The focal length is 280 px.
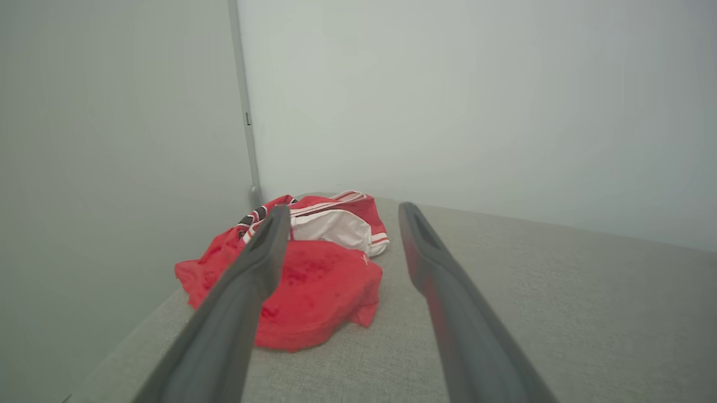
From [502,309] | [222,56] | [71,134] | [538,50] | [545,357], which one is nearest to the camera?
[545,357]

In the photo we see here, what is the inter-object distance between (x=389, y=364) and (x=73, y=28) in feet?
2.076

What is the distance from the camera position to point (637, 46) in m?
0.484

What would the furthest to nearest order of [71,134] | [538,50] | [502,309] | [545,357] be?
[538,50] > [71,134] > [502,309] > [545,357]

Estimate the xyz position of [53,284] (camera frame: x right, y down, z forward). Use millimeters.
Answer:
(-491, 150, 415)

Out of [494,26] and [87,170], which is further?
[494,26]

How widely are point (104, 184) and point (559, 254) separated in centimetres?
74.7

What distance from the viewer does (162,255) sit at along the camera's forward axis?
1.984ft

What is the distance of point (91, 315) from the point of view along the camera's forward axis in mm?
476

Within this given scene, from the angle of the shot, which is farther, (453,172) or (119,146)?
(453,172)

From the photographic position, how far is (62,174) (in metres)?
0.410

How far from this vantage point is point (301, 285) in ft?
0.961

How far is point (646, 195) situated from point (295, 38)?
885mm

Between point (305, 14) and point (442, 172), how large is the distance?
19.96 inches

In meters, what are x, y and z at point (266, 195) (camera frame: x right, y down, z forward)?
(-0.294, 0.009, 0.897)

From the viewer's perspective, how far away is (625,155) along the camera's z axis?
1.815ft

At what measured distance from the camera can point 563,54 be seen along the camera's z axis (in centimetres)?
52.6

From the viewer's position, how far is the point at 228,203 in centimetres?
77.6

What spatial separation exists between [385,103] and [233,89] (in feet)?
1.327

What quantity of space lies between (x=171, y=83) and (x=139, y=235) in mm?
322

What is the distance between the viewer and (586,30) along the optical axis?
1.642ft

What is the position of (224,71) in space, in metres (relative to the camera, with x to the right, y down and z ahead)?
(-0.333, -0.306, 0.684)

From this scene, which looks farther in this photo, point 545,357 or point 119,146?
point 119,146
